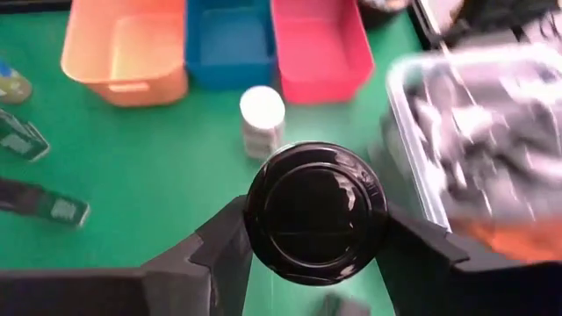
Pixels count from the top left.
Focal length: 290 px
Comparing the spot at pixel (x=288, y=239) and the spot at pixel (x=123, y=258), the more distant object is the spot at pixel (x=123, y=258).
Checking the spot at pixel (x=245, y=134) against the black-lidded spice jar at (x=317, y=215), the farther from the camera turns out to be the spot at pixel (x=245, y=134).
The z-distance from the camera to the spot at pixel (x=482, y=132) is 25 centimeters.
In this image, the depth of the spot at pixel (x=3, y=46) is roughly 45 centimeters.
